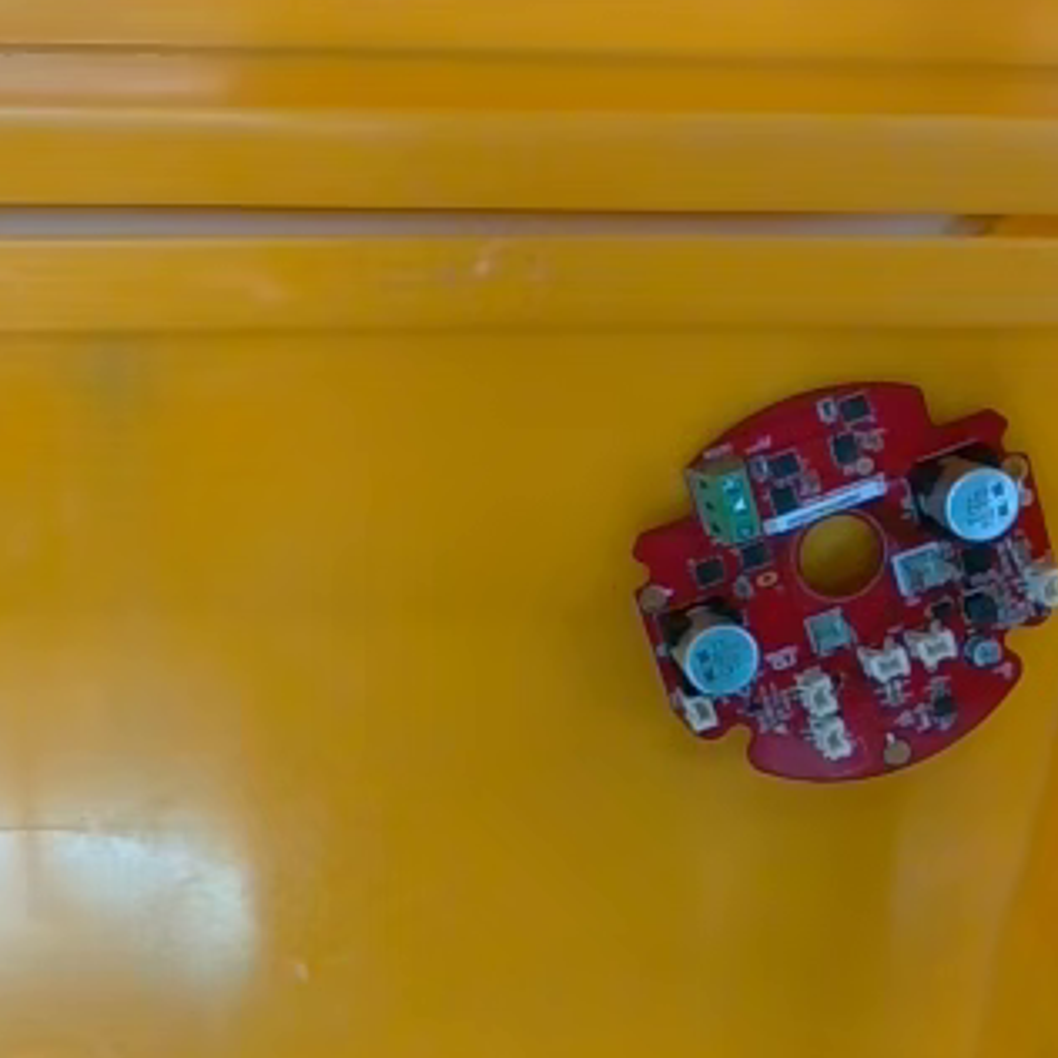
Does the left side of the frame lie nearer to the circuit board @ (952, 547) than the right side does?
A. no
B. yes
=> A. no
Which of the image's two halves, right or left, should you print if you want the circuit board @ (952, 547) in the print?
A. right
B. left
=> A. right
